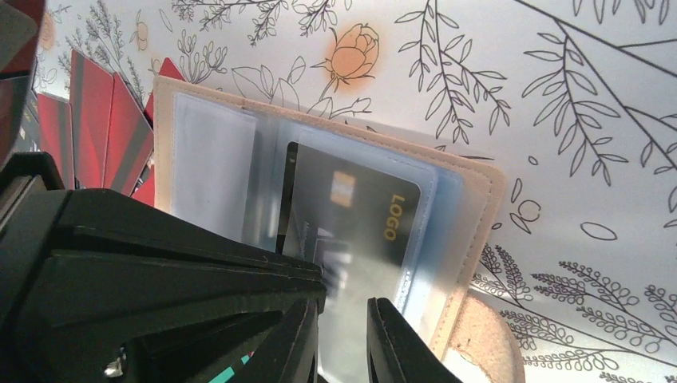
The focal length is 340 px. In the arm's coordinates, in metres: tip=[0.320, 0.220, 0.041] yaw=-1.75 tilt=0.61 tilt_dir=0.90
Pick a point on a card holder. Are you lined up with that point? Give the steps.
Card holder: at (443, 287)
Spot straight below the gripper: (385, 284)
Error right in the image ≈ 0.019 m
Error up in the image ≈ 0.001 m
Image right, in the arm's axes = (cos(yaw), sin(yaw)) = (cos(-1.75), sin(-1.75)) = (-0.178, -0.984)
Image up, in the arm's axes = (-sin(yaw), cos(yaw)) = (0.984, -0.178)
Move = error right * image right + error up * image up = 0.019 * (-0.178, -0.984) + 0.001 * (0.984, -0.178) = (-0.002, -0.019) m
Goal = tip + move = (0.320, 0.220) + (-0.002, -0.019) = (0.318, 0.201) m
Length of the move = sqrt((-0.002)^2 + (-0.019)^2) = 0.019 m
Lined up (within 0.02 m)? 0.019 < 0.02, so yes
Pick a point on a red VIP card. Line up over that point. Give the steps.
Red VIP card: at (90, 79)
Spot straight below the gripper: (385, 284)
Error right in the image ≈ -0.201 m
Error up in the image ≈ 0.087 m
Image right, in the arm's axes = (cos(yaw), sin(yaw)) = (cos(-1.75), sin(-1.75)) = (-0.178, -0.984)
Image up, in the arm's axes = (-sin(yaw), cos(yaw)) = (0.984, -0.178)
Move = error right * image right + error up * image up = -0.201 * (-0.178, -0.984) + 0.087 * (0.984, -0.178) = (0.121, 0.182) m
Goal = tip + move = (0.320, 0.220) + (0.121, 0.182) = (0.441, 0.402) m
Length of the move = sqrt(0.121^2 + 0.182^2) = 0.219 m
Lined up to begin with (within 0.02 m)? 0.219 >= 0.02, so no
